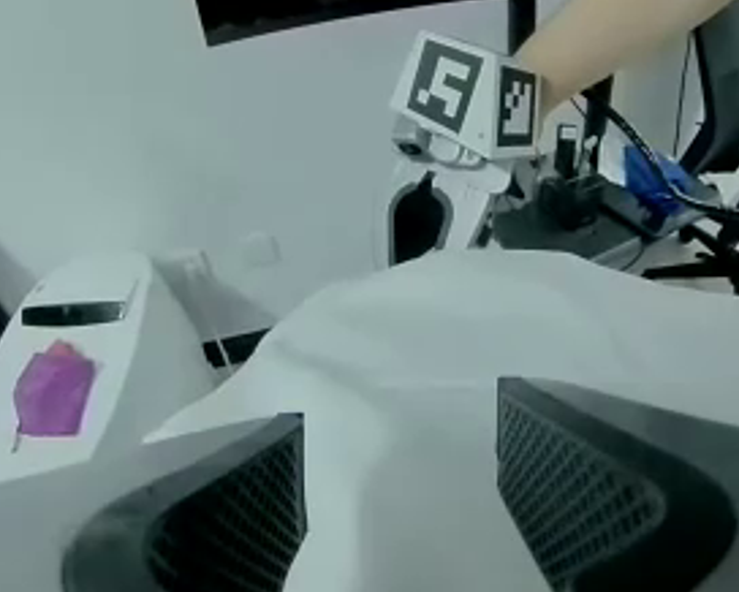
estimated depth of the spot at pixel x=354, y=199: 103 cm
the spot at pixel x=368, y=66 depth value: 80 cm
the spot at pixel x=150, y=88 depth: 73 cm
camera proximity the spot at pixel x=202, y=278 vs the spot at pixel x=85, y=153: the spot at pixel x=85, y=153
